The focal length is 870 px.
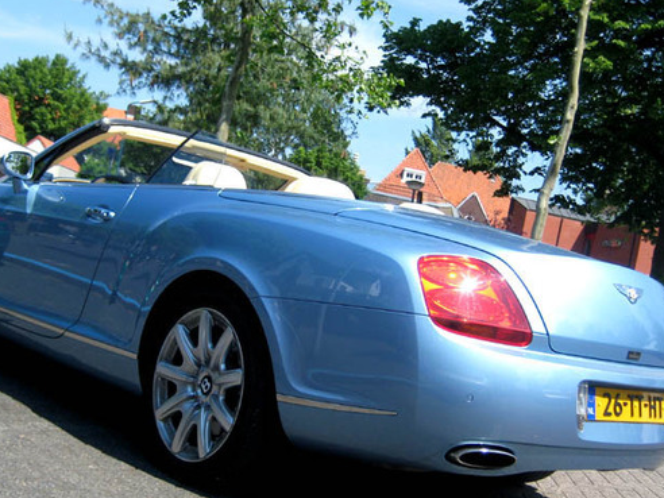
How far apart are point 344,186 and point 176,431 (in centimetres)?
187

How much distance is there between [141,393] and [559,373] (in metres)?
1.78

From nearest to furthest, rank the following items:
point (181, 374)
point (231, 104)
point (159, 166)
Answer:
point (181, 374) → point (159, 166) → point (231, 104)

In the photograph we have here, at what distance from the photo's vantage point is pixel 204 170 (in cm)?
440

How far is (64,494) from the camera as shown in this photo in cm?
301

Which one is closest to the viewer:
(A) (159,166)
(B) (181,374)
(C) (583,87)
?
(B) (181,374)

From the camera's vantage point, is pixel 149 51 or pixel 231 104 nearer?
pixel 231 104

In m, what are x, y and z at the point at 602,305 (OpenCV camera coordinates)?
(0.98, 0.21, 3.16)

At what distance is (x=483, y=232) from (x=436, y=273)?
2.28 feet

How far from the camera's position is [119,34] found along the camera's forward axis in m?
32.9

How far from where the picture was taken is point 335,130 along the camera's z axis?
31371 millimetres

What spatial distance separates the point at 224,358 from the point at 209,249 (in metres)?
0.46

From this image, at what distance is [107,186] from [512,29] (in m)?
22.3

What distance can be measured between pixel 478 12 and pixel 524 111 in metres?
3.99

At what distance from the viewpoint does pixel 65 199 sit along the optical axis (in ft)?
14.8

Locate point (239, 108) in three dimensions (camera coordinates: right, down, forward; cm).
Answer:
(-388, -588, 3626)

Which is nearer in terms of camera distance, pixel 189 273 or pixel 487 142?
pixel 189 273

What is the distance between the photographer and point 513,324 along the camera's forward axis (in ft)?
9.60

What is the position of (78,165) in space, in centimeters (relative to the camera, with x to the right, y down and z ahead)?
(-148, -49, 501)

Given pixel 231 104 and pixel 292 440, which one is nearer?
pixel 292 440

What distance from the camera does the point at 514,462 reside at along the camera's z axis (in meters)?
2.88

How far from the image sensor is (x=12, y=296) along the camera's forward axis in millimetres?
4628

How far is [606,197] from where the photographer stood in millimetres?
27084
